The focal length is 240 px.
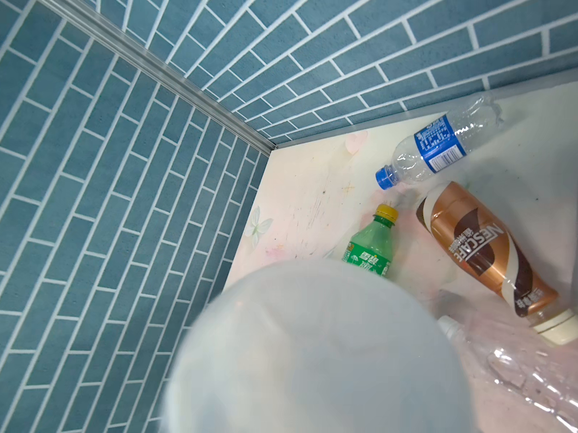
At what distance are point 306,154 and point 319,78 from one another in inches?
6.79

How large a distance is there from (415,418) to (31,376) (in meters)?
0.725

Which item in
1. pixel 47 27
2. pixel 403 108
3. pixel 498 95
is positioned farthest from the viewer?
pixel 47 27

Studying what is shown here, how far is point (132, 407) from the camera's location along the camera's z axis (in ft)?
1.990

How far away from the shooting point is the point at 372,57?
36.6 centimetres

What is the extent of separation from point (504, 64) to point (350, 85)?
219 millimetres

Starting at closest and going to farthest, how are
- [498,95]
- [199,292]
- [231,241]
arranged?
[498,95], [199,292], [231,241]

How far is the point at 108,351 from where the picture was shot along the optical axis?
22.65 inches

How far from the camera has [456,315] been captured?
255 millimetres

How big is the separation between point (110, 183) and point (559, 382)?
2.456 feet

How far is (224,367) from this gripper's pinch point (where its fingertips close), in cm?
5.6

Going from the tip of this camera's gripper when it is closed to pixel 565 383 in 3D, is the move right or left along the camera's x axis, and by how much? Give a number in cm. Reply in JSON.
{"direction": "right", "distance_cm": 22.7}

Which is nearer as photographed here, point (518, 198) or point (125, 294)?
point (518, 198)

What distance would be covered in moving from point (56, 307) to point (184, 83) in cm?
51.6

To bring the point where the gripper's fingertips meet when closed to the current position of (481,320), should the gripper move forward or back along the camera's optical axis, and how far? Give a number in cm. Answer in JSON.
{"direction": "forward", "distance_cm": 14.5}

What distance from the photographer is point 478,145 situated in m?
0.277

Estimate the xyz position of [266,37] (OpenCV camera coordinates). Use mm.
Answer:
(-33, -269, 411)

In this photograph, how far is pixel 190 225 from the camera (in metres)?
0.667

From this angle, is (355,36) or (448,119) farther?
(355,36)

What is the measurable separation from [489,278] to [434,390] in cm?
14.4

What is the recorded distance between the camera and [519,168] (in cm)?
25.9

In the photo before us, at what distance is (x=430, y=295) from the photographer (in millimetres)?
282

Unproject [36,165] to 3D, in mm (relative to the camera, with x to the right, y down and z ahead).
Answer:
(-459, -87, 503)

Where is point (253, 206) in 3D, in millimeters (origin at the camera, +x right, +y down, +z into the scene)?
(-96, -24, 701)

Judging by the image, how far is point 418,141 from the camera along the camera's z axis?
0.998 feet

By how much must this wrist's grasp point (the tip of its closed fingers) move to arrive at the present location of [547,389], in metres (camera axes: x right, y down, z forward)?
(0.218, 0.087, 0.094)

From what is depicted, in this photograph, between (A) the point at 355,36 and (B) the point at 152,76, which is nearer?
(A) the point at 355,36
